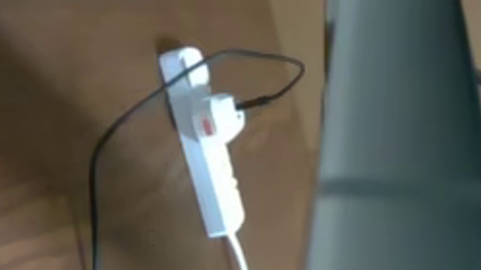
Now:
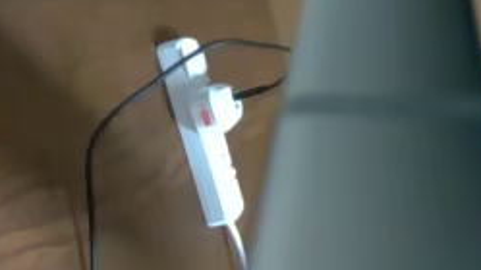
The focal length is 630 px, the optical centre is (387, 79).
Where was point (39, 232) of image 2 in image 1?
[40, 242]
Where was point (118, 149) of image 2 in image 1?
[121, 159]
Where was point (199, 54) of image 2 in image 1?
[202, 66]
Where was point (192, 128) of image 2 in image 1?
[193, 137]
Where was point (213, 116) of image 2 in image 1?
[214, 126]
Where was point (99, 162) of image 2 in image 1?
[100, 172]
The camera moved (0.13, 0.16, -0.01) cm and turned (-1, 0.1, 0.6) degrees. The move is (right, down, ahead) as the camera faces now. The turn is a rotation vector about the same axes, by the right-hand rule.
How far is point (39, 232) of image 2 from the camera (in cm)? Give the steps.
In image 1: (40, 242)
Lens distortion: small
Corrected for the turn = (40, 242) rotated by (1, -0.1, -0.6) degrees = (42, 234)
Parallax in x = 42 - 39 = 3 px, too small to triangulate
Estimated depth ~ 43.9 cm
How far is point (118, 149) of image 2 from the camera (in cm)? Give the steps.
In image 1: (121, 159)
Lens distortion: small
Corrected for the turn = (121, 159) rotated by (1, -0.1, -0.6) degrees = (121, 151)
Parallax in x = 121 - 118 = 3 px, too small to triangulate
Estimated depth ~ 55.5 cm
